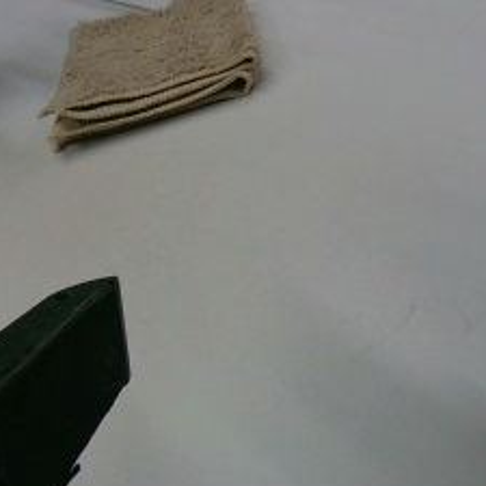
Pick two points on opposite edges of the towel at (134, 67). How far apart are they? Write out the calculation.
Actual span ≈ 12.8 cm
Opposite edges: (57, 91), (254, 32)
Apparent span = √((254 - 57)² + (91 - 32)²) = 206 px
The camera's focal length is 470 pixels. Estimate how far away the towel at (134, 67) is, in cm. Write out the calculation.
Depth = focal length · actual span / apparent span = 470 · 12.8 / 206 = 29.2 cm
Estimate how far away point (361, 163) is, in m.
0.209
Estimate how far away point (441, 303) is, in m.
0.155
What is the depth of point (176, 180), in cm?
23.0
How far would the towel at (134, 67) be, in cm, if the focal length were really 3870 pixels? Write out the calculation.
Depth = focal length · actual span / apparent span = 3870 · 12.8 / 206 = 240.5 cm
